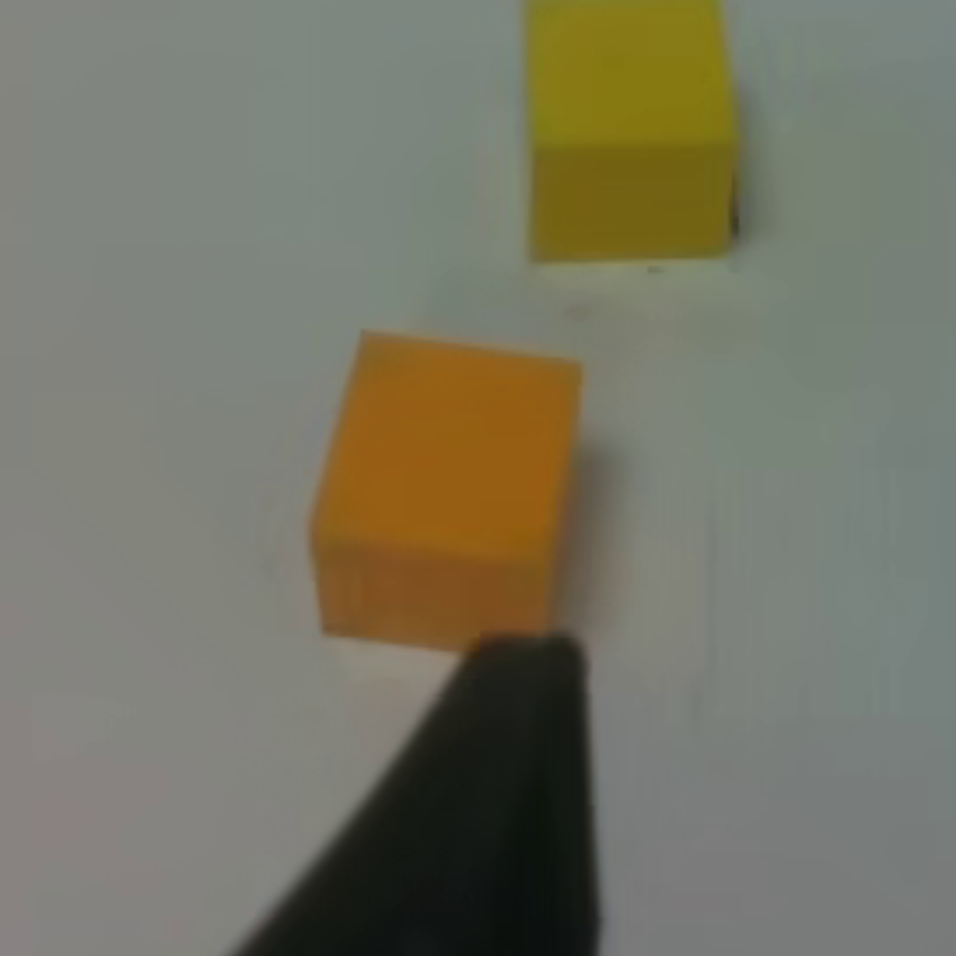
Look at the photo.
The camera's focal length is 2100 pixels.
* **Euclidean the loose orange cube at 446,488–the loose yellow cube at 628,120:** 85 mm
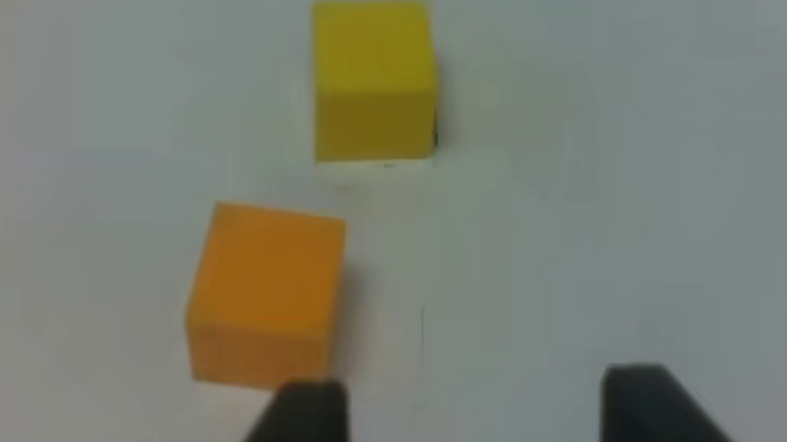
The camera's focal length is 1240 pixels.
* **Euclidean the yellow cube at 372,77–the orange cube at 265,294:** 85 mm
